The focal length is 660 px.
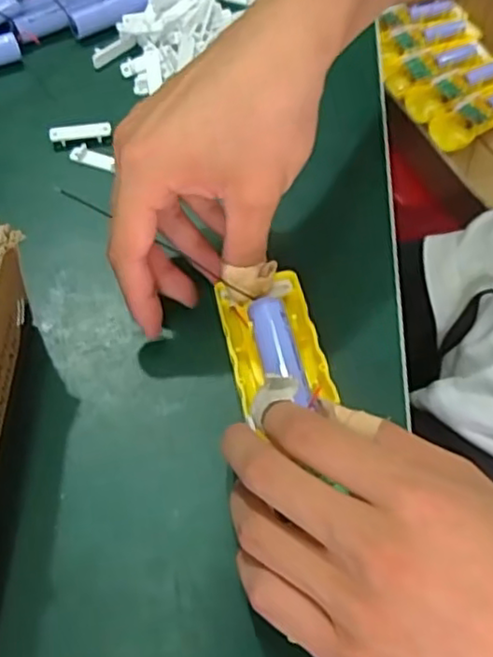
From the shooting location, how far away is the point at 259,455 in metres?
0.244

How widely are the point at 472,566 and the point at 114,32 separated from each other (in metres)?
0.406

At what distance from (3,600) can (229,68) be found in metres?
0.235

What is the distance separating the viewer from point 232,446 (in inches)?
10.17

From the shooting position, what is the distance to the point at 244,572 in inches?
9.73

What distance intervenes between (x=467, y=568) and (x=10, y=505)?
0.184 meters

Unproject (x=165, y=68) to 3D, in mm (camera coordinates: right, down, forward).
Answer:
(-54, -174, 427)

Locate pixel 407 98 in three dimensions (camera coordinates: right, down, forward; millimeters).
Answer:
(198, -289, 817)

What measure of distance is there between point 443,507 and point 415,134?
1.881ft

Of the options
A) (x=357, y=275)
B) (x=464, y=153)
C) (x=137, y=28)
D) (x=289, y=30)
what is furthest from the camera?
(x=464, y=153)

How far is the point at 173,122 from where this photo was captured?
0.269m

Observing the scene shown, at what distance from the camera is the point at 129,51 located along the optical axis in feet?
1.459

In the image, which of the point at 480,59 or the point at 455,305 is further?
the point at 480,59

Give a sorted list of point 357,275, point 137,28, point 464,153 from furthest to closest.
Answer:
point 464,153 → point 137,28 → point 357,275

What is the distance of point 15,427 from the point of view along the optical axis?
1.006ft

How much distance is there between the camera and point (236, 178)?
27.9 centimetres

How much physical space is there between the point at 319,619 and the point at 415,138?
1.944 feet

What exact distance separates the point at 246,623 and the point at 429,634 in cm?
8.1

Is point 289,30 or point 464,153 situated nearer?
point 289,30

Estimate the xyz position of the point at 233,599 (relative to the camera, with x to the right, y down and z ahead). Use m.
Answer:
(-0.006, 0.109, 0.276)

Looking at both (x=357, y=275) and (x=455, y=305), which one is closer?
(x=357, y=275)

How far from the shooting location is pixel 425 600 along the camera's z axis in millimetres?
217

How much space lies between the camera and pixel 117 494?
0.957 ft
